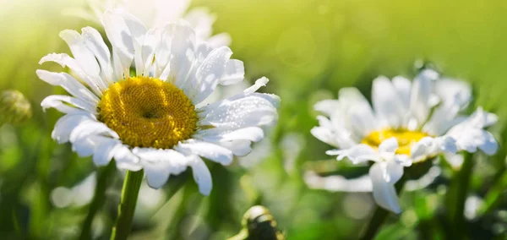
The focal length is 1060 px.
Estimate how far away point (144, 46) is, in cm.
22.2
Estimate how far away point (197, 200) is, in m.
0.293
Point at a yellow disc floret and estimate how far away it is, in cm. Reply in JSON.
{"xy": [148, 112], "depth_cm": 21.9}
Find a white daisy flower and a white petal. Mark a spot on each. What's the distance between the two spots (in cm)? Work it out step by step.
White daisy flower: pixel (154, 100), depth: about 22.0 cm
White petal: pixel (242, 112), depth: about 21.2 cm
Gap across the image: about 1.8 cm
Depth gap = 22.0 - 21.2 = 0.8 cm
Distance = sqrt(gap across the image^2 + depth gap^2) = sqrt(1.8^2 + 0.8^2) = 2.0 cm
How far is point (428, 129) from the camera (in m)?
0.264
